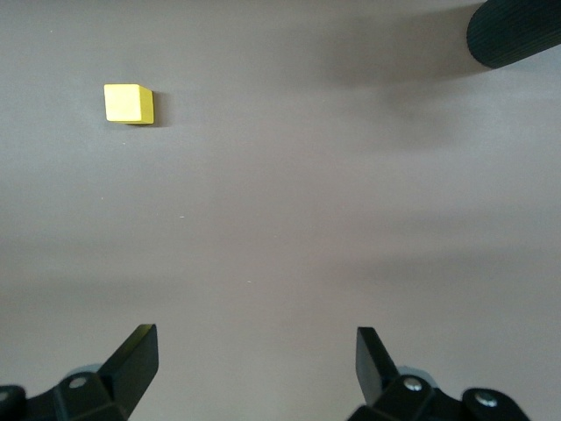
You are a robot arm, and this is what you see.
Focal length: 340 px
Q1. Estimate the distance between the camera and the surface at 539,161.
A1. 52.6 cm

Q2. please estimate depth for the surface at 283,322
A2. 57.8 cm

Q3. Distance of the surface at 400,323 from the lens?
A3. 57.6 cm

Q4. Determine whether the surface at 344,236 or the surface at 379,360 is closer to the camera.
A4. the surface at 379,360

